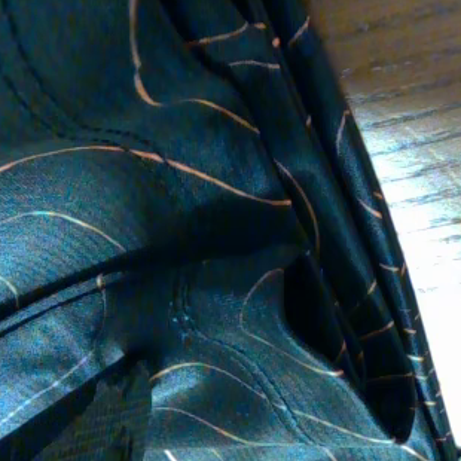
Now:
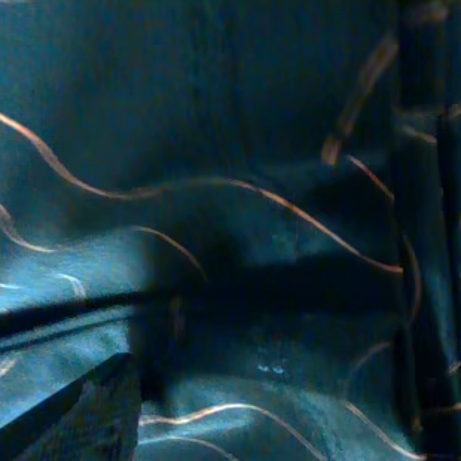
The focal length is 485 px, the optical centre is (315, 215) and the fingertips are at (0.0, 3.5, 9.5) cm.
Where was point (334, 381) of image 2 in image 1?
[232, 316]
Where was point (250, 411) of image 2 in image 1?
[195, 368]
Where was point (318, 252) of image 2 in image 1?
[207, 200]
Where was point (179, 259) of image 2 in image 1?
[87, 235]
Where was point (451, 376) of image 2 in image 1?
[372, 296]
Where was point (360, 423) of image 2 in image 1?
[275, 352]
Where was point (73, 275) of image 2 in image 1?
out of view
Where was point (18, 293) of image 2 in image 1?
out of view
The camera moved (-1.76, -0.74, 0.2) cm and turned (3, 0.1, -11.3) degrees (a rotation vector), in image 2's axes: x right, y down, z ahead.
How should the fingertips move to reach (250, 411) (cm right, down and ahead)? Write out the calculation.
Same point in image 1: (195, 368)
Lens distortion: small
Without the rotation = (195, 368) rotated by (-3, -0.1, 11.3) degrees = (161, 369)
Shift in x = 161 - 250 = -89 px
Pixels from centre = 161 - 315 = -154 px
Depth = (focal length * move right - pixels from centre * move ahead) / shift = (485 * (-1.76) - (-154) * 0.2) / (-89) = (-853.6 - (-30.8)) / (-89) = -822.8 / (-89) = 9.2 cm
Right of the camera = (x - centre x) * depth / focal length = (250 - 315) * 9.2 / 485 = -1.2 cm
Down from the camera = (y - centre y) * depth / focal length = (411 - 215) * 9.2 / 485 = 3.7 cm
Offset = (right, down, depth) - fingertips = (-1.2, 3.7, 9.2) - (0.0, 3.5, 9.5) = (-1.2, 0.2, -0.3) cm
Would the fingertips close on that exact spot? yes
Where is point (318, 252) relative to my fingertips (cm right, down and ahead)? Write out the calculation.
Same point in image 1: (207, 200)
Lens distortion: small
Without the rotation = (207, 200) rotated by (-3, -0.1, 11.3) degrees = (209, 204)
Shift in x = 209 - 318 = -109 px
Pixels from centre = 209 - 315 = -106 px
Depth = (focal length * move right - pixels from centre * move ahead) / shift = (485 * (-1.76) - (-106) * 0.2) / (-109) = (-853.6 - (-21.2)) / (-109) = -832.4 / (-109) = 7.6 cm
Right of the camera = (x - centre x) * depth / focal length = (318 - 315) * 7.6 / 485 = 0.0 cm
Down from the camera = (y - centre y) * depth / focal length = (252 - 215) * 7.6 / 485 = 0.6 cm
Offset = (right, down, depth) - fingertips = (0.0, 0.6, 7.6) - (0.0, 3.5, 9.5) = (0.0, -2.9, -1.9) cm
Would the fingertips close on that exact spot? no
